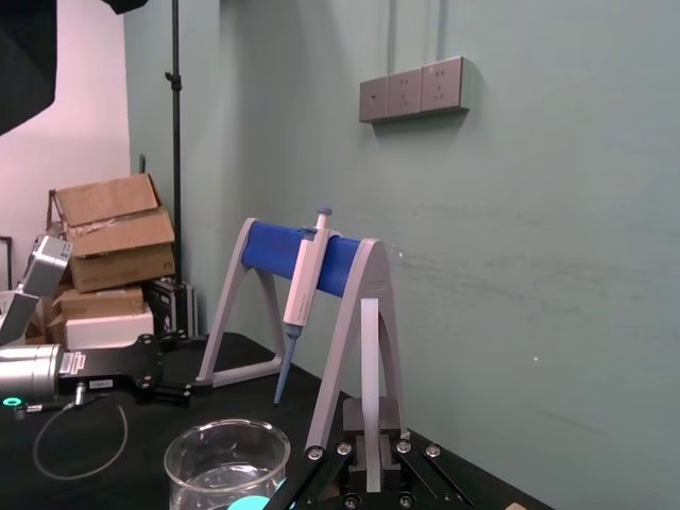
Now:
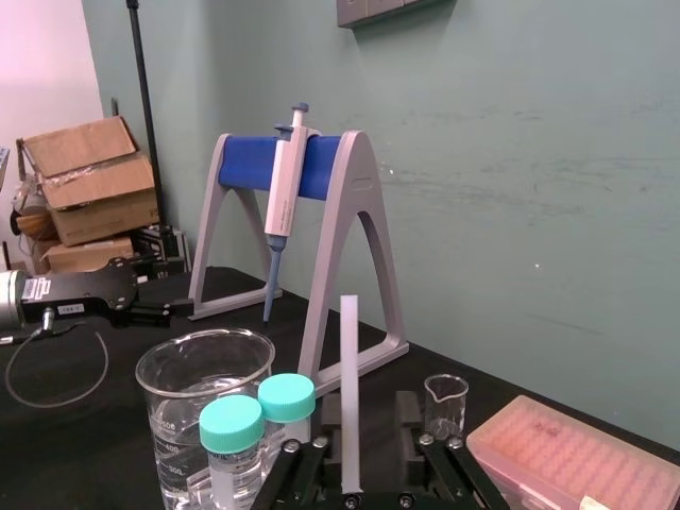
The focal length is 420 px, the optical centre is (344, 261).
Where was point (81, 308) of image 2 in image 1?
[110, 384]
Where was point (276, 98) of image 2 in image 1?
[297, 175]
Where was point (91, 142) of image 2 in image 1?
[118, 196]
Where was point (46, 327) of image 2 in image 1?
[78, 402]
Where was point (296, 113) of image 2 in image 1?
[321, 216]
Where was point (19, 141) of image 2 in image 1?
[52, 192]
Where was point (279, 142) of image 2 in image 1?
[303, 241]
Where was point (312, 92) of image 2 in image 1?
[331, 175]
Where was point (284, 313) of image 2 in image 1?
[293, 390]
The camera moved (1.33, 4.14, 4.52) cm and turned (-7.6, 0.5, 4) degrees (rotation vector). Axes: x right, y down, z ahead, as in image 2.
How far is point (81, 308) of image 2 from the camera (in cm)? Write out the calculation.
Match in image 1: (110, 384)
Lens distortion: small
Corrected for the turn = (110, 384) rotated by (7.6, -0.5, -4) degrees = (120, 341)
Disparity in x = 120 - 81 = 39 px
Pixels from centre = 120 - 344 = -224 px
Depth = (focal length * move right - pixels from centre * move ahead) / disparity = (420 * 1.33 - (-224) * 4.52) / 39 = (558.6 - (-1012.48)) / 39 = 1571.08 / 39 = 40.3 cm
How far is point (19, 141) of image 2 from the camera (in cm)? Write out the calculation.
Match in image 1: (52, 192)
Lens distortion: small
Corrected for the turn = (52, 192) rotated by (7.6, -0.5, -4) degrees = (32, 154)
Disparity in x = 32 - 19 = 13 px
Pixels from centre = 32 - 344 = -312 px
Depth = (focal length * move right - pixels from centre * move ahead) / disparity = (420 * 1.33 - (-312) * 4.52) / 13 = (558.6 - (-1410.24)) / 13 = 1968.84 / 13 = 151.4 cm
